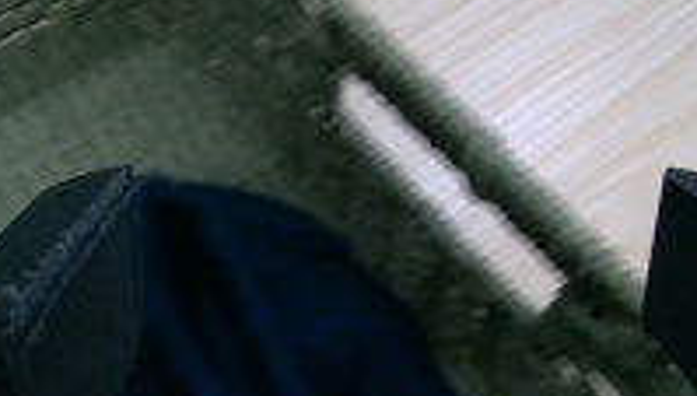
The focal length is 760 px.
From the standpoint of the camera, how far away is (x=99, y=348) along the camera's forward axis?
0.084 m

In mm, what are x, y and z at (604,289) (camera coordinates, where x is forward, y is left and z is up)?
(158, -52, -19)

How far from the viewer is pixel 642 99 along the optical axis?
32.6 cm

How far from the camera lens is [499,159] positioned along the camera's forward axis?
167 mm

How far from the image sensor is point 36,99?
0.302m

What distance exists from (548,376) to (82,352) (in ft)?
0.498

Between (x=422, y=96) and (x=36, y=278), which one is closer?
(x=36, y=278)

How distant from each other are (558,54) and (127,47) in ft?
0.614

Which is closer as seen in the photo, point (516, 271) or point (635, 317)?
point (635, 317)

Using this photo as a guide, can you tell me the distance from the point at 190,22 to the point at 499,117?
0.429 ft

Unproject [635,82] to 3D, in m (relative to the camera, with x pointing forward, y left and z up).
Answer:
(0.331, -0.124, 0.050)

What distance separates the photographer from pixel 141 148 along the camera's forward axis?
11.51 inches

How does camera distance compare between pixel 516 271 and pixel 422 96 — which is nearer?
pixel 422 96

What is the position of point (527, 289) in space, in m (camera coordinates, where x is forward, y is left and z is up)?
(0.281, -0.065, -0.033)

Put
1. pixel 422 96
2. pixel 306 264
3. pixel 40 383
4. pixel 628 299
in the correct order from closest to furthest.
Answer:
pixel 40 383 → pixel 628 299 → pixel 422 96 → pixel 306 264

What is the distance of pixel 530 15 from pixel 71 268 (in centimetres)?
30.6

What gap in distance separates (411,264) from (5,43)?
0.642 ft

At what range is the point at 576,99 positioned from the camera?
1.062 ft

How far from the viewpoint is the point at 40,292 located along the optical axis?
0.231 feet

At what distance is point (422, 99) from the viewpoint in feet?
0.575

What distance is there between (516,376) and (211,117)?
0.154m

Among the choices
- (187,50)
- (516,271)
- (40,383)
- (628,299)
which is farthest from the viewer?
(187,50)

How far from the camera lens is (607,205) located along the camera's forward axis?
300 mm
